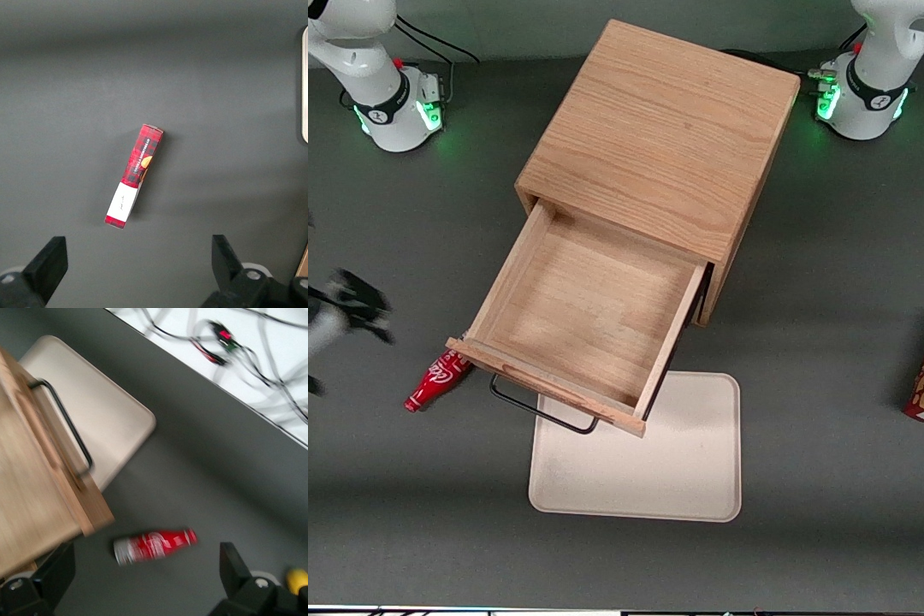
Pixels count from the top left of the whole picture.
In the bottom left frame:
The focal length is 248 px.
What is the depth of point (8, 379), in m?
0.28
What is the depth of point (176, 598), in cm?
60.0
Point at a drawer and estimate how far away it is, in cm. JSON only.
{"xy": [3, 500], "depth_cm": 37.5}
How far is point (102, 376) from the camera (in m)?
0.65
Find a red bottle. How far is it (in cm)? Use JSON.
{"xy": [154, 546], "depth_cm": 58.2}
